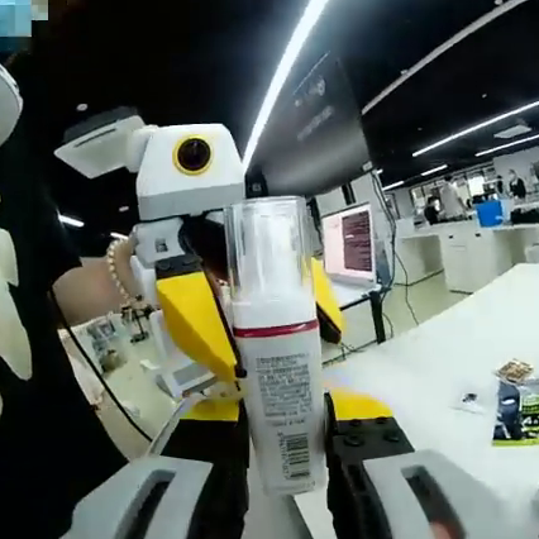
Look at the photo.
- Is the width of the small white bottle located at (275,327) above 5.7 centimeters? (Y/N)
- N
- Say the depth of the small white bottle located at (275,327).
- 8.2 centimeters
